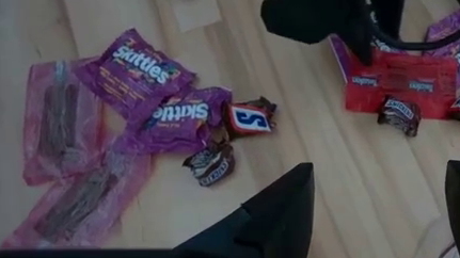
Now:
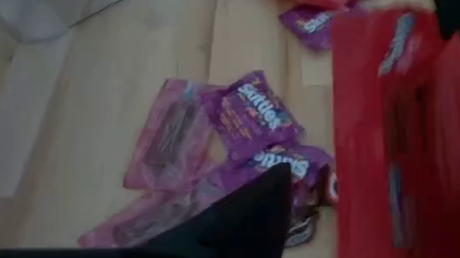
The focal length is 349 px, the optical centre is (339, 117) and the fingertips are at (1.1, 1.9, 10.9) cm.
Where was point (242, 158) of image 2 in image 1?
[141, 120]
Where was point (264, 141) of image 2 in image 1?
[157, 97]
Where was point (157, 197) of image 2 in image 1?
[68, 183]
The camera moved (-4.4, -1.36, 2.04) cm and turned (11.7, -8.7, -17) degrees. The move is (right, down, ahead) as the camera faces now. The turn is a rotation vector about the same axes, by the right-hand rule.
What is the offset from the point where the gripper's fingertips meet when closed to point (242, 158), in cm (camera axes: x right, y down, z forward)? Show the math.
Match in image 1: (141, 120)
Lens distortion: small
With the camera's turn undone = (141, 120) rotated by (-11.7, 8.7, 17) degrees = (201, 141)
Shift in x = 201 - 242 = -41 px
Pixels from centre = 201 - 339 = -138 px
Depth = (focal length · move right - pixels from centre · move ahead) / shift = (349 · (-4.4) - (-138) · 2.04) / (-41) = (-1535.6 - (-281.52)) / (-41) = -1254.08 / (-41) = 30.6 cm
Right of the camera = (x - centre x) · depth / focal length = (242 - 339) · 30.6 / 349 = -8.5 cm
Down from the camera = (y - centre y) · depth / focal length = (158 - 117) · 30.6 / 349 = 3.6 cm
From the fingertips = (right, down, depth) - fingertips = (-8.5, 3.6, 30.6) - (1.1, 1.9, 10.9) = (-9.6, 1.7, 19.7) cm
If I closed now, would that point be between the fingertips? no
